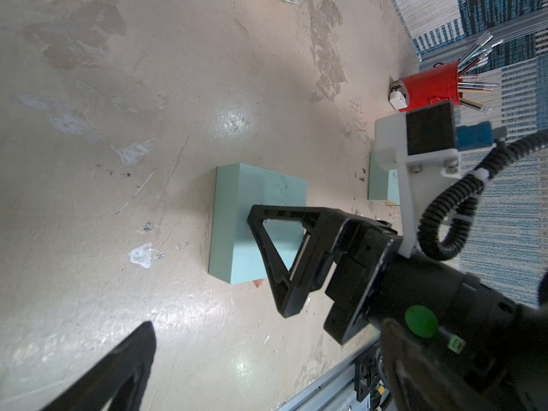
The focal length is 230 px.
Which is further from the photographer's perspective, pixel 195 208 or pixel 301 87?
pixel 301 87

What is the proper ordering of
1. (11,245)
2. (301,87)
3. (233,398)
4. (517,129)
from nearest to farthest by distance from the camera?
(11,245) < (233,398) < (301,87) < (517,129)

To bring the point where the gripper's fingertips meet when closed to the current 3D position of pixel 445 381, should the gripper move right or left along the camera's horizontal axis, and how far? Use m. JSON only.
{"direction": "right", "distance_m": 0.052}

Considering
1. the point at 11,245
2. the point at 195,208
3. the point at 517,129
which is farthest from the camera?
the point at 517,129

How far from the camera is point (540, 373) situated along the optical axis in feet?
0.32

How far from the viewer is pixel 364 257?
0.432ft

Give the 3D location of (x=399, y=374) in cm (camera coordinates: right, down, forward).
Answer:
(4.7, 5.9, 8.9)

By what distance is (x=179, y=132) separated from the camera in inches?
7.08

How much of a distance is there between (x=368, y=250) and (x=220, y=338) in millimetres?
159

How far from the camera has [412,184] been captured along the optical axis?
151mm

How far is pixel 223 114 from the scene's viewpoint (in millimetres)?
208

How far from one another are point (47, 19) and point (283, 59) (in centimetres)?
20.6

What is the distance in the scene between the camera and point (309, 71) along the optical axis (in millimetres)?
299

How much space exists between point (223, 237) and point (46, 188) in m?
0.11

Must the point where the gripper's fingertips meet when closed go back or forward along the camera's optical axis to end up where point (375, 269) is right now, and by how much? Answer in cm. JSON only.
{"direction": "forward", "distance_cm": 3.1}

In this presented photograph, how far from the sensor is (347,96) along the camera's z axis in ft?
1.23

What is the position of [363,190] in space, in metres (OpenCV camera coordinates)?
(0.162, -0.026, 0.424)

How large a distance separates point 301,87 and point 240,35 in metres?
0.10

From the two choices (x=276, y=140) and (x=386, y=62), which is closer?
(x=276, y=140)

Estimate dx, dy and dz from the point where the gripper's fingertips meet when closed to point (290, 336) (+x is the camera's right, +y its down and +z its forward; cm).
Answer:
(2.1, 10.1, 18.8)

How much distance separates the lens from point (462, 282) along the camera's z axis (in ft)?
0.43

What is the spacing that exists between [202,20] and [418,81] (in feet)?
1.69

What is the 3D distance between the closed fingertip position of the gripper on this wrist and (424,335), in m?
0.09

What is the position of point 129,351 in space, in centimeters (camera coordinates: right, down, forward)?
(-4.7, 4.4, 7.4)

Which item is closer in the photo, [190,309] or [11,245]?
[11,245]

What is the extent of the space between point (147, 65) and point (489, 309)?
0.25 meters

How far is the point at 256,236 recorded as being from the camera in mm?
181
